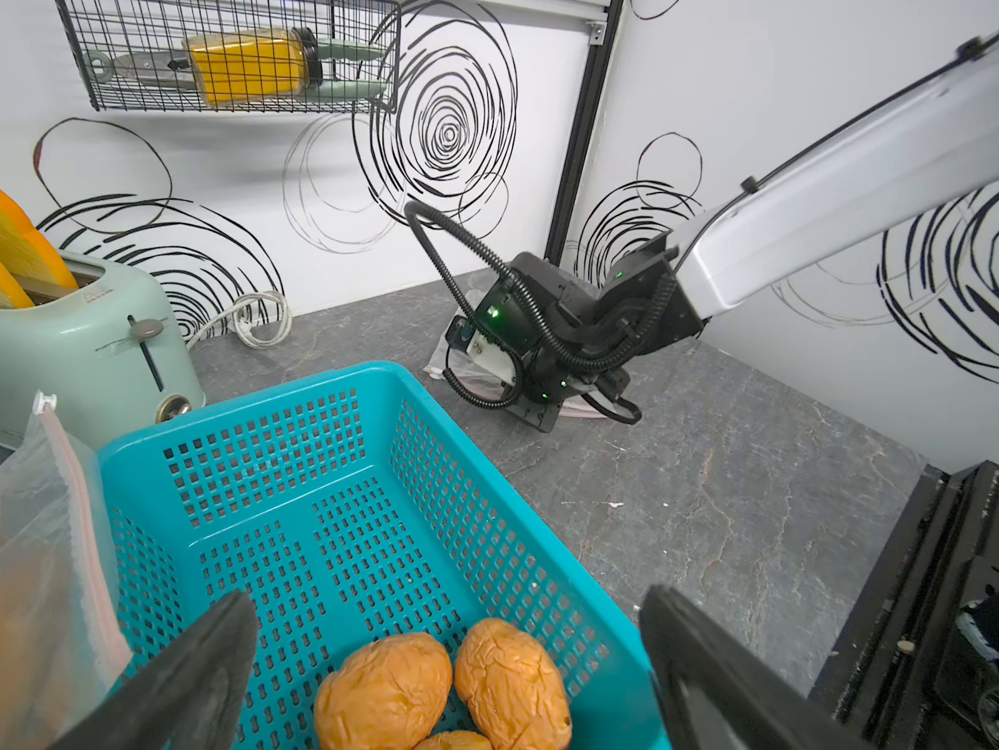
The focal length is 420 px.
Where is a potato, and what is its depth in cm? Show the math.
Location: (508, 678)
Opposite edges: (471, 714), (554, 665)
Size in pixels = √((554 - 471)² + (714 - 665)²) = 96 px
True size ≈ 5.8 cm
Distance from the camera = focal length · true size / size in pixels = 420 · 5.8 / 96 = 25.4 cm
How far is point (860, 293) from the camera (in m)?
0.59
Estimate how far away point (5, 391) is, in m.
0.36
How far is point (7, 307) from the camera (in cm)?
35.2
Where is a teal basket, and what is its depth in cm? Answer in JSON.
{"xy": [317, 493], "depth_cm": 42.0}
